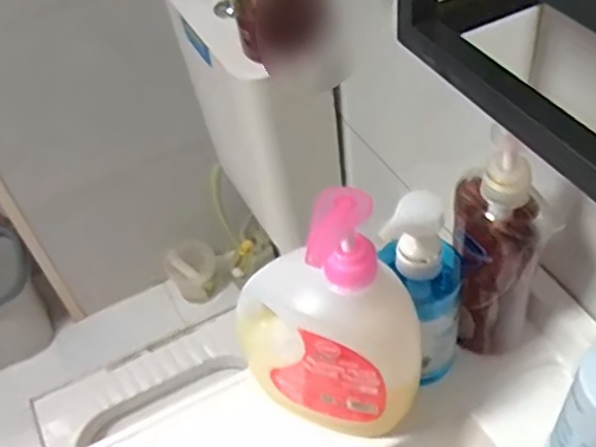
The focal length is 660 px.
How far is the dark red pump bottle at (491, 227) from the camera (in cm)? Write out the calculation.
Endpoints: (497, 126), (497, 352)
Real size ≈ 18.0 cm
Size in pixels = 352 - 126 = 226 px
Depth = focal length × real size / size in pixels = 660 × 18.0 / 226 = 52.6 cm
